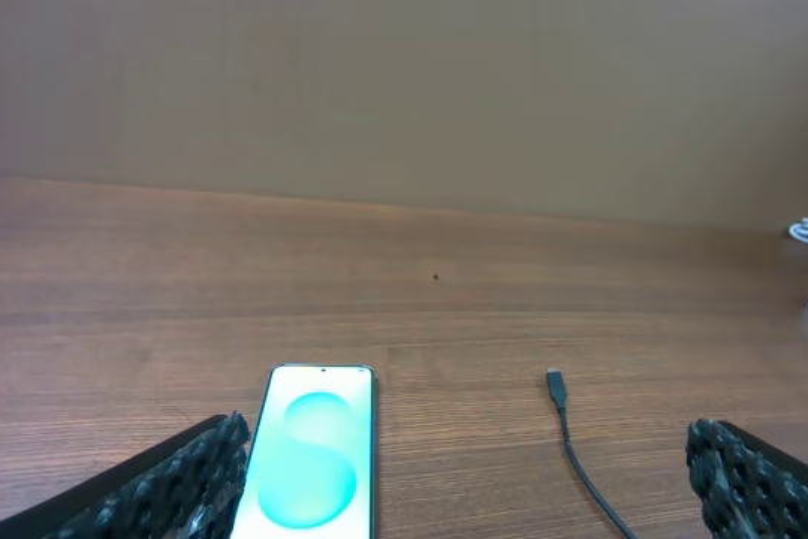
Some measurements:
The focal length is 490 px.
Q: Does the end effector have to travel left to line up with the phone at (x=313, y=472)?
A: yes
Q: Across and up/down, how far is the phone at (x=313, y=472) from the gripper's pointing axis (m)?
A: 0.090 left; 0.146 down
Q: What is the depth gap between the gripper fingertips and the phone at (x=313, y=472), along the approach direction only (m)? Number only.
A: 0.121
